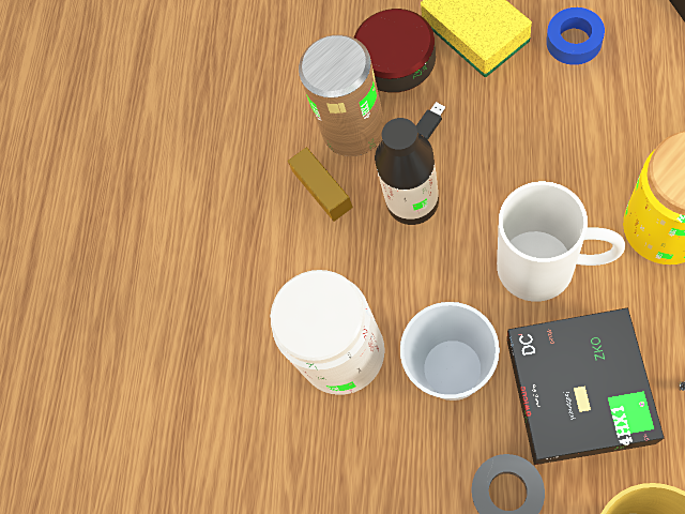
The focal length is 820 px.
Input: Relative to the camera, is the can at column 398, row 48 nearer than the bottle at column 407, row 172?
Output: no
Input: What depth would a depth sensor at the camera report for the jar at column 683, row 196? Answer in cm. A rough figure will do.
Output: about 64 cm
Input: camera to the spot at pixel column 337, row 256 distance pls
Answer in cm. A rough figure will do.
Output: about 80 cm
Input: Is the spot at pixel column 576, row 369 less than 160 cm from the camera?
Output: yes
